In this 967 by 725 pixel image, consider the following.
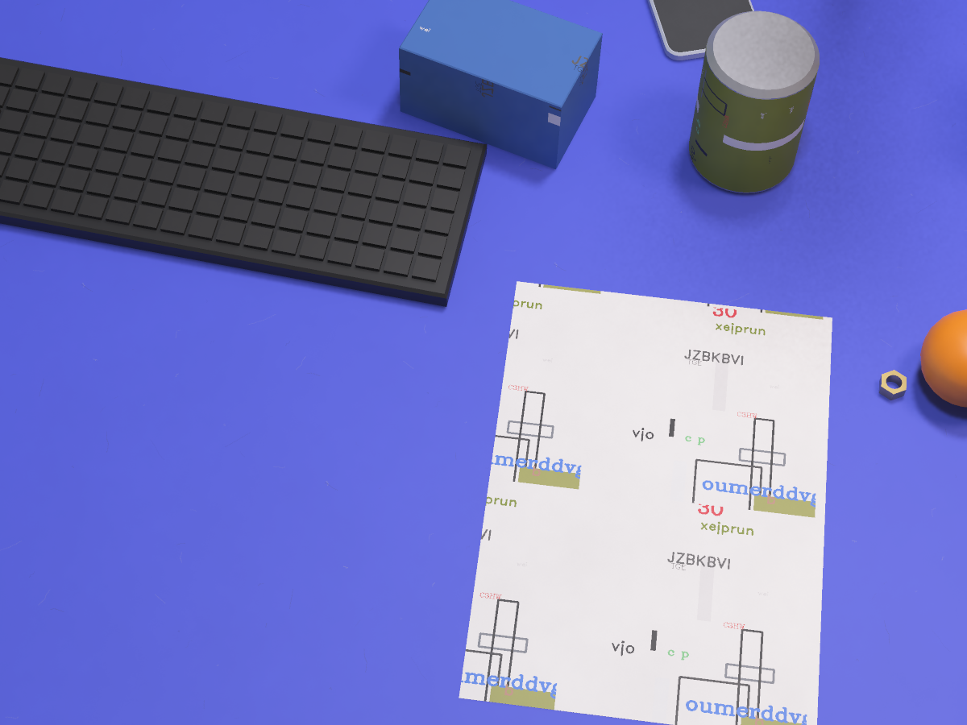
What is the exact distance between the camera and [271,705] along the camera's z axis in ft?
3.79

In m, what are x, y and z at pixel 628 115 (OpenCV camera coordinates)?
(0.102, -0.174, 1.389)

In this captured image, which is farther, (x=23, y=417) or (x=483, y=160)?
(x=483, y=160)

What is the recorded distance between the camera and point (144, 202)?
1.32m

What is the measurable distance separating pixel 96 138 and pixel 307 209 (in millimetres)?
157

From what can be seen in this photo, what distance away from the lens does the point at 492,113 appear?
134.1 cm

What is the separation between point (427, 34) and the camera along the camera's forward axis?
1.33 metres

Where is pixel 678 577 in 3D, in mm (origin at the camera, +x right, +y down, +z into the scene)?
(119, 131, 1203)

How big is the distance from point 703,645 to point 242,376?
341mm

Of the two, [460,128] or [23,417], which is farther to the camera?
[460,128]

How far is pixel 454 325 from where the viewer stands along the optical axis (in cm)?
129.4

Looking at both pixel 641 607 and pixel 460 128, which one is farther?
pixel 460 128

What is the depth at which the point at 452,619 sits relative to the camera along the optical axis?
1.19m

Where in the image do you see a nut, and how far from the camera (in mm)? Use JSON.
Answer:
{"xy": [894, 379], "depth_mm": 1276}

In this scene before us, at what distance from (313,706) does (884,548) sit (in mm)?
363

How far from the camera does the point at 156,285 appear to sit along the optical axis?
4.284 feet

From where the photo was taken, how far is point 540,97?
4.289 feet

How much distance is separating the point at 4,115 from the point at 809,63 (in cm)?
54.6
